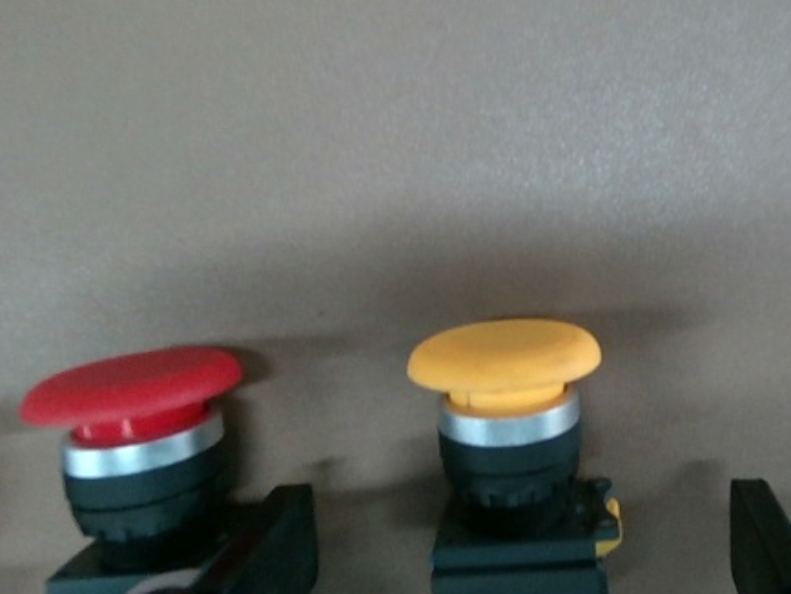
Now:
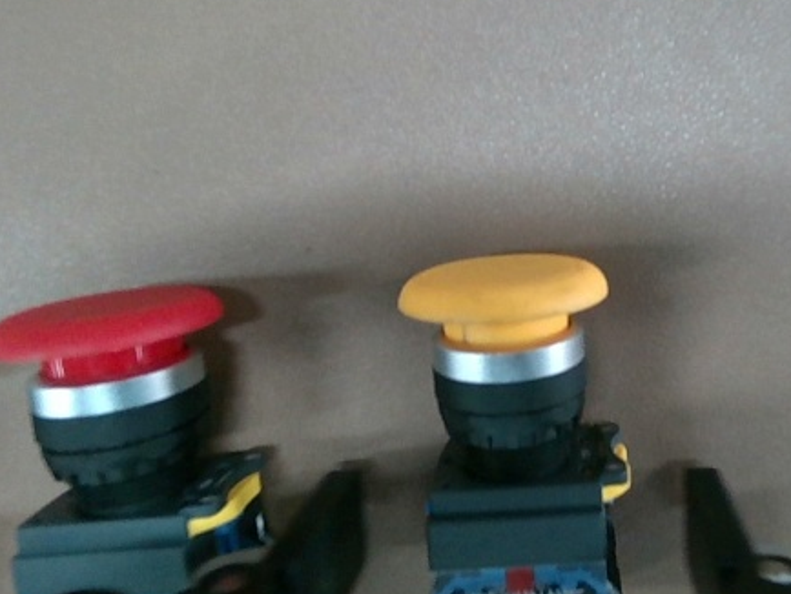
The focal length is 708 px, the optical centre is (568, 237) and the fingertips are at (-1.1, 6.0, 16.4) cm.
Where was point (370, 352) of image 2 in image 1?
[380, 409]
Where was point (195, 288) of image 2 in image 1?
[215, 351]
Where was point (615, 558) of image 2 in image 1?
out of view
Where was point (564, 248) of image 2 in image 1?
[560, 306]
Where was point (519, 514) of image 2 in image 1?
[518, 568]
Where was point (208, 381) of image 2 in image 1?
[227, 439]
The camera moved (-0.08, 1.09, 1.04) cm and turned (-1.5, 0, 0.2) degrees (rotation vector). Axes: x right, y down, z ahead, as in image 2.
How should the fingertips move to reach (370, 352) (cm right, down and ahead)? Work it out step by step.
Match in image 1: (380, 409)
Lens distortion: small
Without the rotation = (380, 409) rotated by (1.5, 0, -0.2) degrees = (382, 390)
Shift in y = 390 - 352 = 38 px
Pixels from centre = 390 - 237 = 153 px
Depth = (focal length * move down - pixels from centre * move ahead) / shift = (708 * 1.09 - 153 * 1.04) / 38 = (771.72 - 159.12) / 38 = 612.6 / 38 = 16.1 cm
Right of the camera = (x - centre x) * depth / focal length = (370 - 568) * 16.1 / 708 = -4.5 cm
Down from the camera = (y - centre y) * depth / focal length = (352 - 237) * 16.1 / 708 = 2.6 cm
Offset = (right, down, depth) - fingertips = (-4.5, 2.6, 16.1) - (-1.1, 6.0, 16.4) = (-3.4, -3.4, -0.3) cm
If I closed now, would that point be between the fingertips? no
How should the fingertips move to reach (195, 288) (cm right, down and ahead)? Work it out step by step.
Match in image 1: (215, 351)
Lens distortion: small
Without the rotation = (215, 351) rotated by (1.5, 0, -0.2) degrees = (217, 333)
Shift in y = 333 - 288 = 45 px
Pixels from centre = 333 - 237 = 96 px
Depth = (focal length * move down - pixels from centre * move ahead) / shift = (708 * 1.09 - 96 * 1.04) / 45 = (771.72 - 99.84) / 45 = 671.88 / 45 = 14.9 cm
Right of the camera = (x - centre x) * depth / focal length = (195 - 568) * 14.9 / 708 = -7.8 cm
Down from the camera = (y - centre y) * depth / focal length = (288 - 237) * 14.9 / 708 = 1.1 cm
Offset = (right, down, depth) - fingertips = (-7.8, 1.1, 14.9) - (-1.1, 6.0, 16.4) = (-6.7, -4.9, -1.5) cm
If I closed now, would that point be between the fingertips? no
